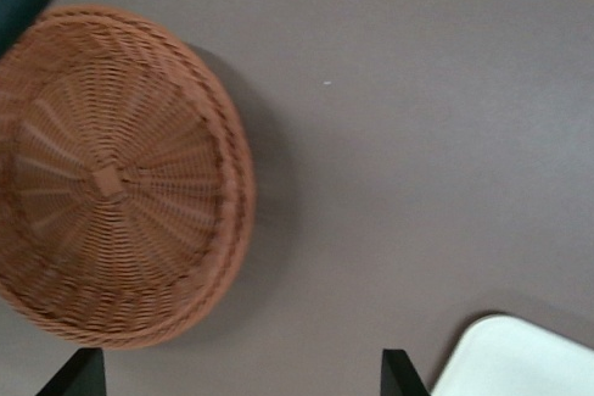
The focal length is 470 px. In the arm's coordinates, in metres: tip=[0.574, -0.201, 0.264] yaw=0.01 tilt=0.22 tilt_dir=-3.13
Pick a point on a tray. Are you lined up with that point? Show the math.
Tray: pixel (571, 374)
Going straight down, the gripper lands at: (330, 214)
Error right in the picture ≈ 0.204 m
Error up in the picture ≈ -0.130 m
Picture right, in the arm's axes = (cos(yaw), sin(yaw)) = (cos(0.01), sin(0.01)) = (1.000, 0.010)
Picture up, in the arm's axes = (-sin(yaw), cos(yaw)) = (-0.010, 1.000)
Move = error right · picture right + error up · picture up = 0.204 · (1.000, 0.010) + (-0.130) · (-0.010, 1.000) = (0.205, -0.128) m
Target = tip + move = (0.574, -0.201) + (0.205, -0.128) = (0.779, -0.329) m
Length of the move = √(0.205² + (-0.128)²) = 0.242 m
Lined up (within 0.02 m)? 0.242 ≥ 0.02, so no
